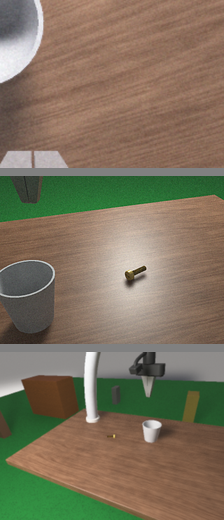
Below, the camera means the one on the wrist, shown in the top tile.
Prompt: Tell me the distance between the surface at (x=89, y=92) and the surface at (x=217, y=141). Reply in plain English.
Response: Estimated: 0.126 m.

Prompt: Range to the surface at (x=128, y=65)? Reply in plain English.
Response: Its depth is about 0.353 m.

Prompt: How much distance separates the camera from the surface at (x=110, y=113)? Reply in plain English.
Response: It's roughly 0.369 m from the lens.

